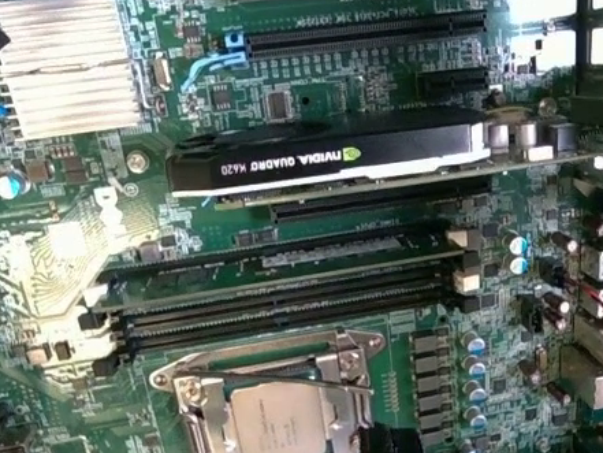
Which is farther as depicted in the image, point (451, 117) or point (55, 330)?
point (55, 330)

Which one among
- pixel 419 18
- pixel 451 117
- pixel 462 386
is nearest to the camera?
pixel 451 117

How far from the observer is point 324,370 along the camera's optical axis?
23.5cm

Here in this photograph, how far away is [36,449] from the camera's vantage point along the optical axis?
24.1 cm

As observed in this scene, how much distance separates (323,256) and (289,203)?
0.025 meters

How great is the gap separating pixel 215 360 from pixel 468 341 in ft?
0.372

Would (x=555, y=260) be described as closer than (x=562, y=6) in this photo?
No

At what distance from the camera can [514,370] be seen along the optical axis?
0.253 metres

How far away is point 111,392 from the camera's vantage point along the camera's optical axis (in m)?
0.237

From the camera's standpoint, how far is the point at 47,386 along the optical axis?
23.4 cm

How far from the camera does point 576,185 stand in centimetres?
23.0

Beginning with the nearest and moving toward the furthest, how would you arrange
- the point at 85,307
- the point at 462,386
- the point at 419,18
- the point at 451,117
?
the point at 451,117, the point at 419,18, the point at 85,307, the point at 462,386

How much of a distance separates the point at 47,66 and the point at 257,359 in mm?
139

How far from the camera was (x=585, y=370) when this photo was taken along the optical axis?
231 millimetres

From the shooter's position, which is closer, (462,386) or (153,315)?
(153,315)

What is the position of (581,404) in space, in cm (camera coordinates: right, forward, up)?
(14.4, 26.2, -9.2)

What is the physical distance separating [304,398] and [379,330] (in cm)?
4.5

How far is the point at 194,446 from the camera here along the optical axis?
0.792ft

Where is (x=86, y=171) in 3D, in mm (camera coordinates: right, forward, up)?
(-81, 210, 20)

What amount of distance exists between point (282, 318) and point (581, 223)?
14.1cm

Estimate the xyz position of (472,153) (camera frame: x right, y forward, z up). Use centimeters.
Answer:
(4.8, 14.7, 2.0)

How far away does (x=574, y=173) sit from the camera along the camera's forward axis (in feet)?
0.749
